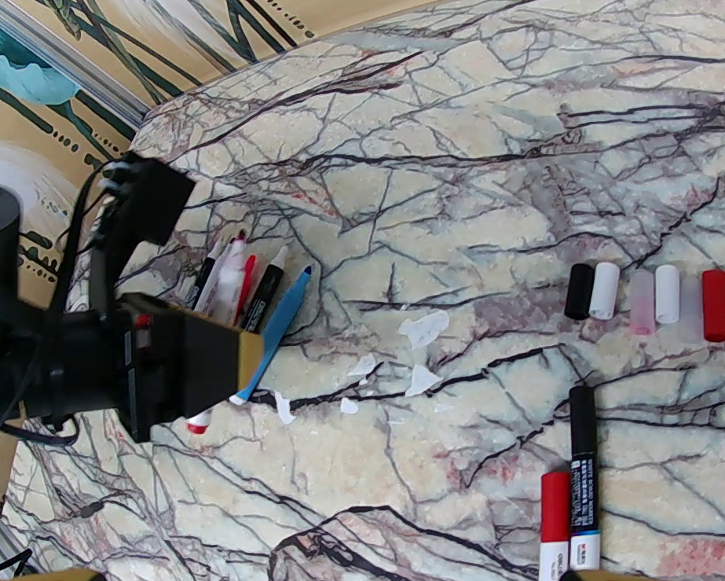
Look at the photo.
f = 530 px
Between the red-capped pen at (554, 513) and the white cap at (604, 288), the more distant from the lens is the white cap.
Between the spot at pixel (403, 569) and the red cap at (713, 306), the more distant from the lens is the spot at pixel (403, 569).
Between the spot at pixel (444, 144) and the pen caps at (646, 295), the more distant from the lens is the spot at pixel (444, 144).
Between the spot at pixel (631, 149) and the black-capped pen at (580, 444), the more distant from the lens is the spot at pixel (631, 149).
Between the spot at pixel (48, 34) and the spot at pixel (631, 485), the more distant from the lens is the spot at pixel (48, 34).
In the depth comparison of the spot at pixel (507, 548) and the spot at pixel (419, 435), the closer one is the spot at pixel (507, 548).
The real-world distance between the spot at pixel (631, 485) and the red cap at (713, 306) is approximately 107 mm.
